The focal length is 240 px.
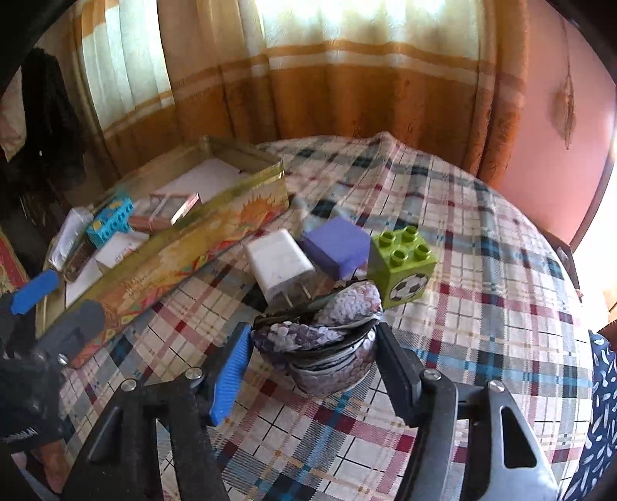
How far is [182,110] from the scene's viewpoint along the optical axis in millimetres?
512

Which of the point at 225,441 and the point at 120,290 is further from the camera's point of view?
the point at 120,290

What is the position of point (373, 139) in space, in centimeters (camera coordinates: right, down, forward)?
(9.2, -18.5, 30.4)

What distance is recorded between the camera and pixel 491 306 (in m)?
0.132

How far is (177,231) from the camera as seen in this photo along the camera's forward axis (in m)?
0.153

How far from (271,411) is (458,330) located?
125 millimetres

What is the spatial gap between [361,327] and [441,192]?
197 millimetres

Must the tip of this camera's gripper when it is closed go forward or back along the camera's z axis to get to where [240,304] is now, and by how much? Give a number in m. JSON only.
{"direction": "forward", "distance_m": 0.034}

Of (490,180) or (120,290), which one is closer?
(120,290)

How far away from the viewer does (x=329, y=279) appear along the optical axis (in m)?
0.169

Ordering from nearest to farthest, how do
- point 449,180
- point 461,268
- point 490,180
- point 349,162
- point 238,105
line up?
point 461,268 → point 449,180 → point 349,162 → point 490,180 → point 238,105

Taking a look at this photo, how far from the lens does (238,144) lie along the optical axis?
0.245 m

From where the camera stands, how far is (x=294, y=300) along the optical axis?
155 millimetres

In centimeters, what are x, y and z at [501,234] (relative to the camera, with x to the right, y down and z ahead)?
(18.0, -3.0, 16.9)

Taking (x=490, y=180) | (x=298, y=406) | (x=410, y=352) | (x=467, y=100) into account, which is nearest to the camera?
(x=410, y=352)

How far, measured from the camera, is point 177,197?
0.589 feet

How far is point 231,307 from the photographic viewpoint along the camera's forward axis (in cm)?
16.3

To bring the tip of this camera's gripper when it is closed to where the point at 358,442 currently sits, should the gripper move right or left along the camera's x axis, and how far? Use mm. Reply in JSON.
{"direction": "right", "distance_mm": 23}

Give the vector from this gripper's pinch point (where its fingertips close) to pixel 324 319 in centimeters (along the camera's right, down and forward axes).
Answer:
(0.5, -1.1, -1.9)

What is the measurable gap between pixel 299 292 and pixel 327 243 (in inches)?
1.57

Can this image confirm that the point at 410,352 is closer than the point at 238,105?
Yes

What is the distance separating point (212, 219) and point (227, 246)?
34mm

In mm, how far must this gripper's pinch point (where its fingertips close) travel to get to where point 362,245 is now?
70

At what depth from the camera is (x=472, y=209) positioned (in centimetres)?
19.8

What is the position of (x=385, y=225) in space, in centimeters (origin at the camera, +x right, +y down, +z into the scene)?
(6.6, -3.5, 20.0)

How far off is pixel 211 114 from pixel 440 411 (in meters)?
0.794

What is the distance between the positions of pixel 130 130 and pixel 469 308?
1.357m
